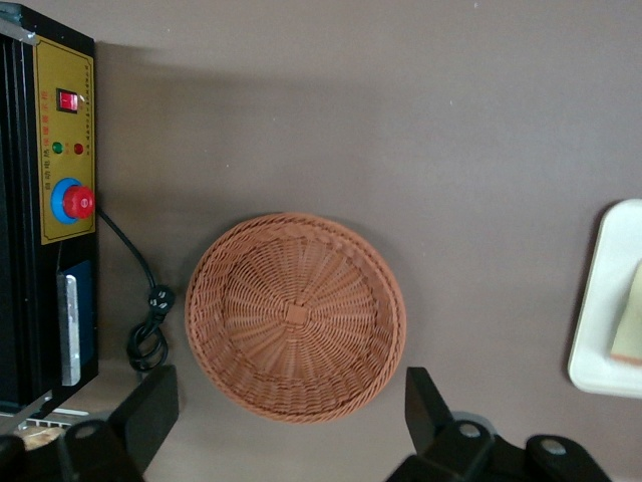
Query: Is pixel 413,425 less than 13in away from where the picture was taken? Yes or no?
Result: Yes
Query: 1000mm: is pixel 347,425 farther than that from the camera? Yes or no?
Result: No
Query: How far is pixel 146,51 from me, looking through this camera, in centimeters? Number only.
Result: 50.6
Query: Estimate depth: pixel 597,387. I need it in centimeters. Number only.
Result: 53.6
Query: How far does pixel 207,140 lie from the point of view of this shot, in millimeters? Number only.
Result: 522
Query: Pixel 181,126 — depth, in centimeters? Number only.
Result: 52.2
